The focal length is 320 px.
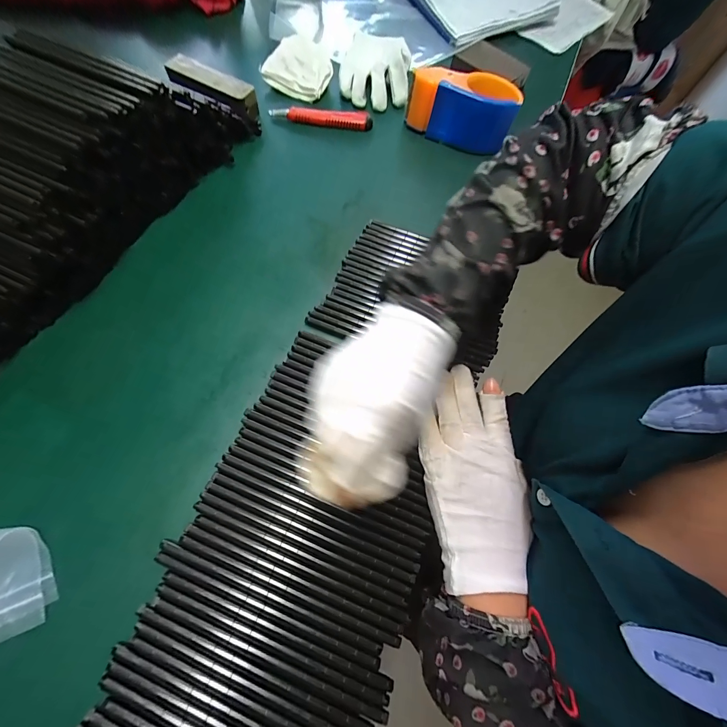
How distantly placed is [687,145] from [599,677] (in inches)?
11.32

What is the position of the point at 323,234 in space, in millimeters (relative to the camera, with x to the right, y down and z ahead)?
(-45, -147, 365)

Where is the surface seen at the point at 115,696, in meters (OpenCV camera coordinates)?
(-0.159, 0.214, 0.205)

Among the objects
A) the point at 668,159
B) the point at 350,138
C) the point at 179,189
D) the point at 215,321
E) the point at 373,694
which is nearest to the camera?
the point at 668,159

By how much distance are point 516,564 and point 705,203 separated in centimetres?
23.7

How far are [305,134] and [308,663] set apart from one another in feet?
1.82

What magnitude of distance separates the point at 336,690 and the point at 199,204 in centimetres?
46.4

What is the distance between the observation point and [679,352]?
0.17 m

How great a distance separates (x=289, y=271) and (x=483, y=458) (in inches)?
10.25

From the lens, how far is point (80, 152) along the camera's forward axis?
27.1 cm

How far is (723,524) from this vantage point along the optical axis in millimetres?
146

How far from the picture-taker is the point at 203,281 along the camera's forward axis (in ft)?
1.10

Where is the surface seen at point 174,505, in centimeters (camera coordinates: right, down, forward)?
(-14.6, 11.0, 24.8)

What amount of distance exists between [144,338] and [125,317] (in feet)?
0.10

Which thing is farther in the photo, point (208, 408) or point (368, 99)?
point (368, 99)

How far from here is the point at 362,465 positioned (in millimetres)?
200

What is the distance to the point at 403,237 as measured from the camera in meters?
0.36

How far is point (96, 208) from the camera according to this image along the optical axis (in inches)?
11.58

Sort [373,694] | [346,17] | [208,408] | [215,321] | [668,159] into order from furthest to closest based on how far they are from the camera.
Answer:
[346,17], [215,321], [208,408], [373,694], [668,159]

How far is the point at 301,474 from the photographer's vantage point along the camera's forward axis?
0.26 m

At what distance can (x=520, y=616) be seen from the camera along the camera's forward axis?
0.663 feet

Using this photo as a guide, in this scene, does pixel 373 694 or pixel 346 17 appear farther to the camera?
pixel 346 17

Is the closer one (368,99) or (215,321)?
(215,321)
